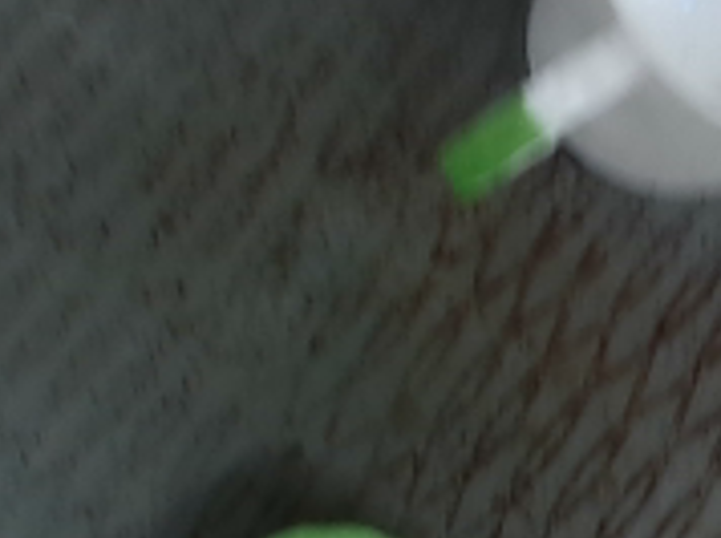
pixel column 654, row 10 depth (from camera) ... 24.6 centimeters
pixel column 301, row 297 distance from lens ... 24.8 centimeters
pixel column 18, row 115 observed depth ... 24.7 centimeters
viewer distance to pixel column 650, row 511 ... 24.7 centimeters
